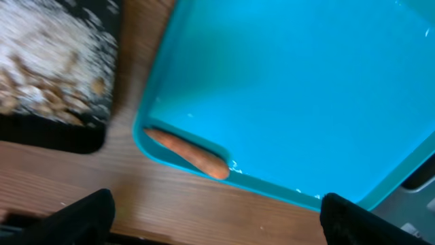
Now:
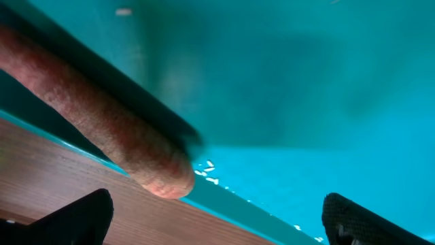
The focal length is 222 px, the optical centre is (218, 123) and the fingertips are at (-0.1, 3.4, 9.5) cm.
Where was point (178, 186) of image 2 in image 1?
[222, 170]
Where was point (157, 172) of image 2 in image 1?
[213, 165]
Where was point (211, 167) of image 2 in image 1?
[235, 163]
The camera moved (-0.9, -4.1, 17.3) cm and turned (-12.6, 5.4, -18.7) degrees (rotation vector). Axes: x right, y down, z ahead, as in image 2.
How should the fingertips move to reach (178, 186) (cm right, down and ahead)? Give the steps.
Same point in image 1: (222, 170)
Lens distortion: small
With the camera's turn undone = (222, 170) rotated by (12.6, -5.4, 18.7) degrees = (194, 117)
Disparity in y = 117 - 186 = -69 px
Pixels from centre = 117 - 123 = -6 px
Depth = (focal length × move down - pixels from centre × move ahead) / disparity = (222 × (-4.1) - (-6) × 17.3) / (-69) = (-910.2 - (-103.8)) / (-69) = -806.4 / (-69) = 11.7 cm
Right of the camera = (x - centre x) × depth / focal length = (178 - 218) × 11.7 / 222 = -2.1 cm
Down from the camera = (y - centre y) × depth / focal length = (186 - 123) × 11.7 / 222 = 3.3 cm
Offset = (right, down, depth) - fingertips = (-2.1, 3.3, 11.7) - (-0.1, 3.4, 9.5) = (-2.0, -0.1, 2.2) cm
Between the fingers? no
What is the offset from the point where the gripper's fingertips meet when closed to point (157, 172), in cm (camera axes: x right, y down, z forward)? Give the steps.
Same point in image 1: (213, 165)
Lens distortion: small
With the camera's turn undone = (213, 165) rotated by (12.6, -5.4, 18.7) degrees = (187, 109)
Disparity in y = 109 - 172 = -63 px
Pixels from centre = 109 - 123 = -14 px
Depth = (focal length × move down - pixels from centre × move ahead) / disparity = (222 × (-4.1) - (-14) × 17.3) / (-63) = (-910.2 - (-242.2)) / (-63) = -668 / (-63) = 10.6 cm
Right of the camera = (x - centre x) × depth / focal length = (157 - 218) × 10.6 / 222 = -2.9 cm
Down from the camera = (y - centre y) × depth / focal length = (172 - 123) × 10.6 / 222 = 2.3 cm
Offset = (right, down, depth) - fingertips = (-2.9, 2.3, 10.6) - (-0.1, 3.4, 9.5) = (-2.8, -1.1, 1.1) cm
Between the fingers? maybe
